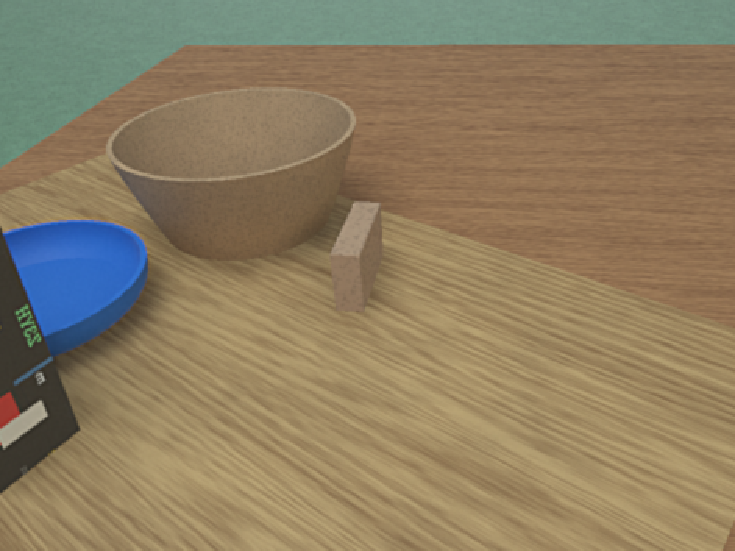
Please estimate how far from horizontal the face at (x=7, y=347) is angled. 90 degrees
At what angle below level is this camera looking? 34 degrees
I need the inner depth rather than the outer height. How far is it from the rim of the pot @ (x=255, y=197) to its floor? 0.065 m
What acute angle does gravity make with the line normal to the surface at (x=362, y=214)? 0 degrees
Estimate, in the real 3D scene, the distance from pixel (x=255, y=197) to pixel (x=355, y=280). 0.083 m
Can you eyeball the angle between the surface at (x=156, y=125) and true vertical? 15 degrees
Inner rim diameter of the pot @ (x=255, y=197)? 0.160 m
